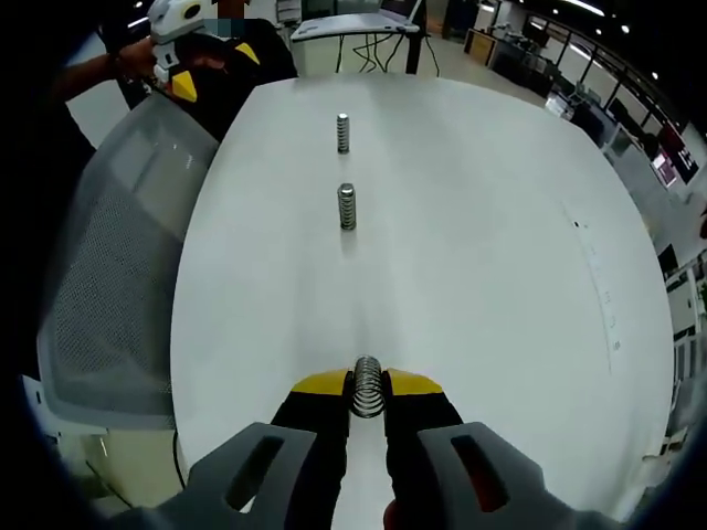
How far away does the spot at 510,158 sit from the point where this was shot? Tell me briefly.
Roughly 0.312 metres from the viewpoint.
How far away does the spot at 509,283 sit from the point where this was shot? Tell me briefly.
Roughly 0.221 metres from the viewpoint.
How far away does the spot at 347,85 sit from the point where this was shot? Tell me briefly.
Roughly 0.392 metres from the viewpoint.
